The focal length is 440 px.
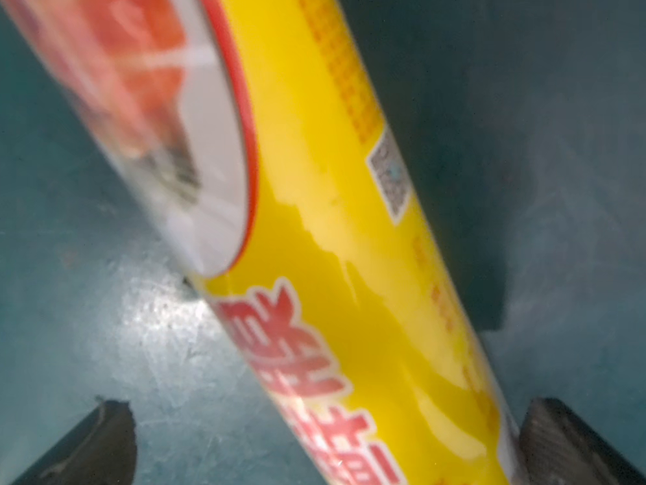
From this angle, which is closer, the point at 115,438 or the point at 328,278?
the point at 328,278

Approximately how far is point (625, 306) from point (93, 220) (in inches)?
5.16

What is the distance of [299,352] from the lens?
0.221 feet

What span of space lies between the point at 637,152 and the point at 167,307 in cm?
11.5

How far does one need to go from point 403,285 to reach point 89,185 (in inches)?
2.97

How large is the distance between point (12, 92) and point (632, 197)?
0.136 m

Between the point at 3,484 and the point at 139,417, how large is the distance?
2.37 inches

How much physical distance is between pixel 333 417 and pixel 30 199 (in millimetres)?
84

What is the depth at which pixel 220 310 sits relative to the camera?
0.068 metres

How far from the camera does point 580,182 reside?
96 millimetres

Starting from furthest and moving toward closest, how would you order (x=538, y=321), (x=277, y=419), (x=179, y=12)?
(x=277, y=419) > (x=538, y=321) > (x=179, y=12)

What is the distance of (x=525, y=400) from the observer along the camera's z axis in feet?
0.421

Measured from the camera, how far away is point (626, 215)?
0.100 meters

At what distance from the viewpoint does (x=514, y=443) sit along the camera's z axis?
3.86 inches

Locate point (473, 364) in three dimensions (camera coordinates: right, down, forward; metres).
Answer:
(0.028, 0.021, 0.085)

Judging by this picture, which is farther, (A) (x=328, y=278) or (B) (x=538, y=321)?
(B) (x=538, y=321)

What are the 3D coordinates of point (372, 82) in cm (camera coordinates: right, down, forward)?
(1.0, -3.1, 8.6)

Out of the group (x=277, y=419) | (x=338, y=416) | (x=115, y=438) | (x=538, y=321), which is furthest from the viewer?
(x=277, y=419)

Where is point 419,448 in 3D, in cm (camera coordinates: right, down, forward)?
(1.6, 3.1, 7.8)

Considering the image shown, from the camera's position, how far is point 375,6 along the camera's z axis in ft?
0.259

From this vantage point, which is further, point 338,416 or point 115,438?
point 115,438

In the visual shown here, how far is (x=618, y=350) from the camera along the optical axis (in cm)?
11.9

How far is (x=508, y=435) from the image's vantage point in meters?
0.095
